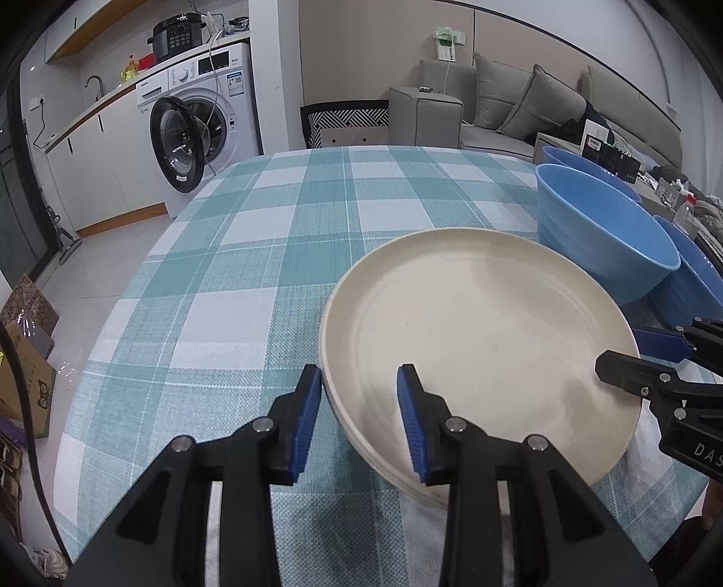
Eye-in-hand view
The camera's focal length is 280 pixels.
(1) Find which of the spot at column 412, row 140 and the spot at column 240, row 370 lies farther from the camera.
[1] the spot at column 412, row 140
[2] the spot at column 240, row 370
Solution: [1] the spot at column 412, row 140
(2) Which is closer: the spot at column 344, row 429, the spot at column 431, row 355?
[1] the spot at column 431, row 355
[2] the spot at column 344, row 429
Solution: [2] the spot at column 344, row 429
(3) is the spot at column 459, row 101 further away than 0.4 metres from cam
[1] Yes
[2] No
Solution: [1] Yes
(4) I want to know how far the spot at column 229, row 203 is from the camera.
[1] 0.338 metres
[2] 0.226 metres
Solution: [1] 0.338 metres
